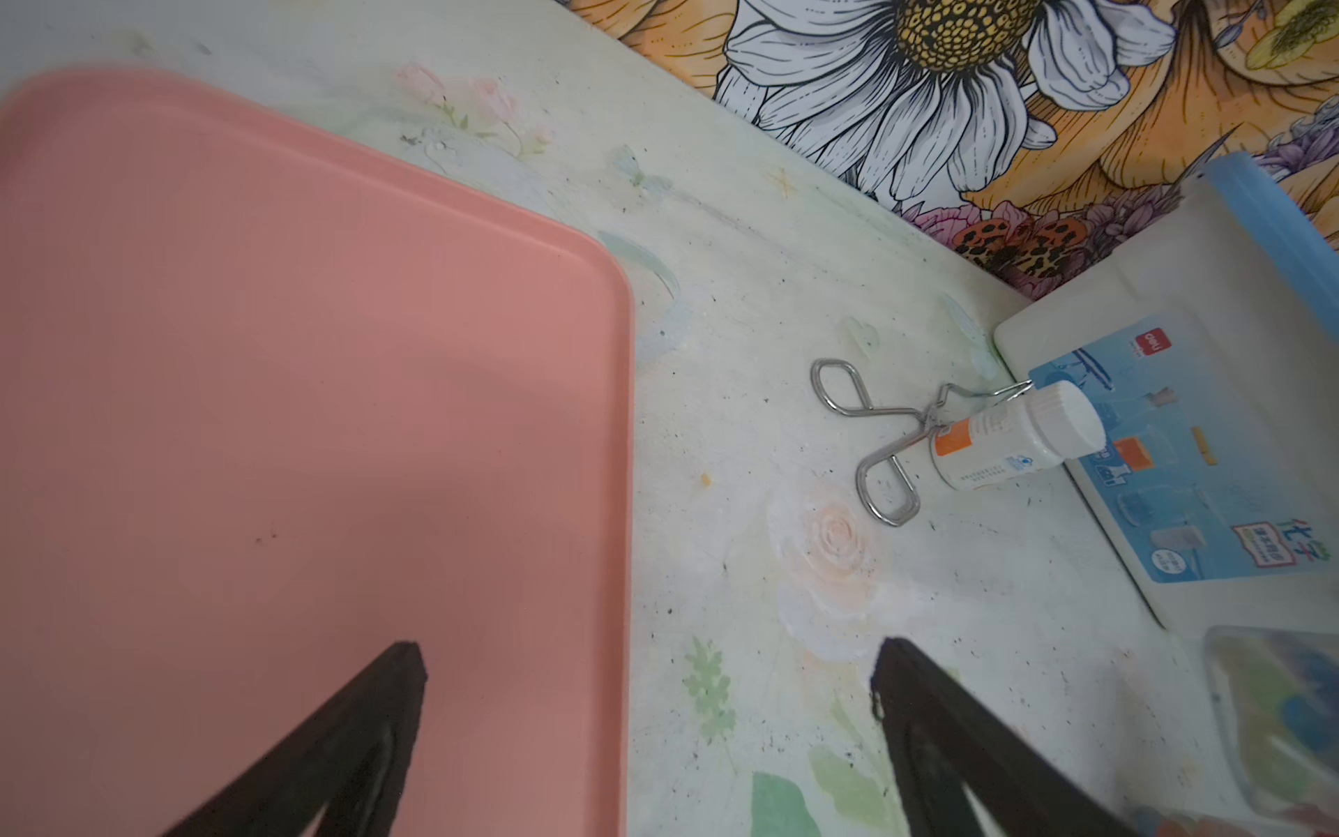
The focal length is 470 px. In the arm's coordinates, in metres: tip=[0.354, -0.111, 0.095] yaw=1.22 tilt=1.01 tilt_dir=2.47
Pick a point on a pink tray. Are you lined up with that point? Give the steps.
Pink tray: pixel (289, 363)
Going straight down, the gripper lands at: (540, 665)
Offset right in the image: about -0.102 m
Offset up in the image: about 0.093 m
Image right, in the arm's axes = (cos(yaw), sin(yaw)) = (cos(1.22), sin(1.22)) = (0.344, 0.939)
Image up, in the arm's axes = (-sin(yaw), cos(yaw)) = (-0.939, 0.344)
Move = offset right * image right + offset up * image up = -0.102 * (0.344, 0.939) + 0.093 * (-0.939, 0.344) = (-0.122, -0.064) m
Target = tip + move = (0.354, -0.111) + (-0.122, -0.064) = (0.232, -0.175) m
Distance to move = sqrt((-0.122)^2 + (-0.064)^2) = 0.138 m
Lined up (within 0.02 m)? 0.138 >= 0.02, so no
